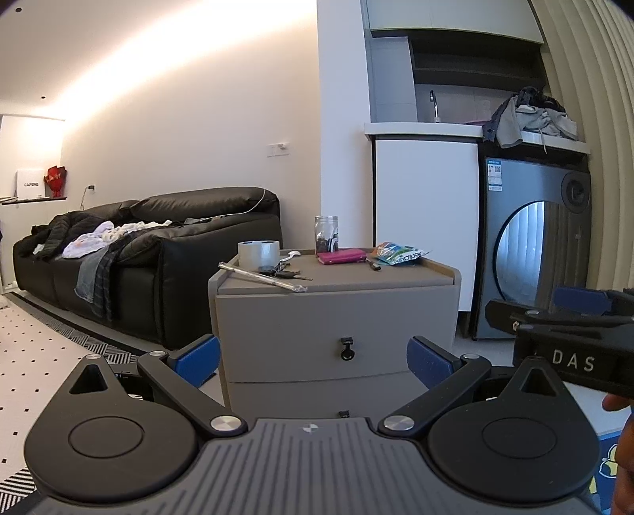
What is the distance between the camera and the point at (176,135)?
2.13 m
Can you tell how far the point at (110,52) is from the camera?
2.21 m
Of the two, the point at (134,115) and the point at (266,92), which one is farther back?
the point at (134,115)
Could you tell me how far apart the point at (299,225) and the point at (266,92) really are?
1.01 m
